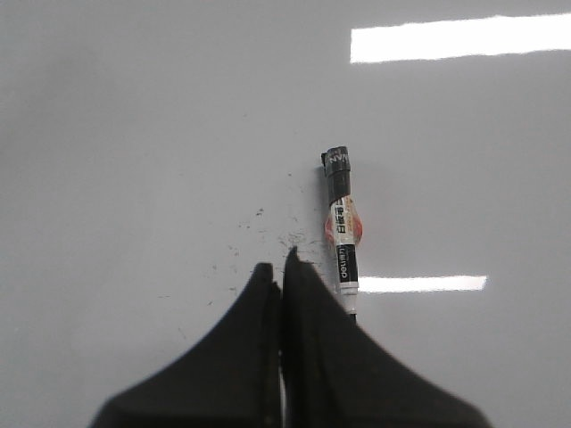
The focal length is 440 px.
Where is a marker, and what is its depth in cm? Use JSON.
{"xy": [343, 227], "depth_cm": 33.7}
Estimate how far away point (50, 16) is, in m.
0.44
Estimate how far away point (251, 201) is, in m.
0.37
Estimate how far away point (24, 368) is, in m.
0.35
